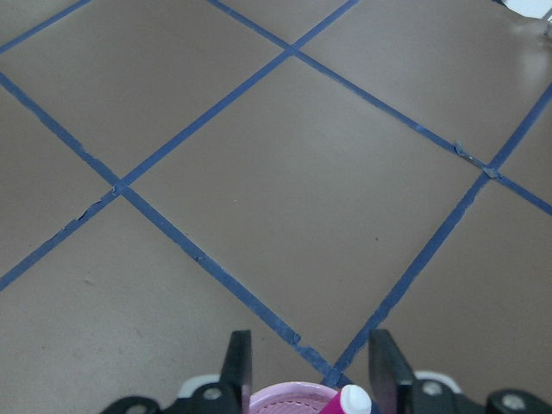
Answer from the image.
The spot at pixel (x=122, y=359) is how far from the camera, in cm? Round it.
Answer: 30 cm
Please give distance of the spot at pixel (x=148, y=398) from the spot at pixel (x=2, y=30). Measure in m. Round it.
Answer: 0.52 m
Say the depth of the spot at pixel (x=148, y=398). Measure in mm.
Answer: 109 mm
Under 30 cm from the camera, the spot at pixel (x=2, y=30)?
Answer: no
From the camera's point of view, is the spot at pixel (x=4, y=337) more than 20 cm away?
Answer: yes
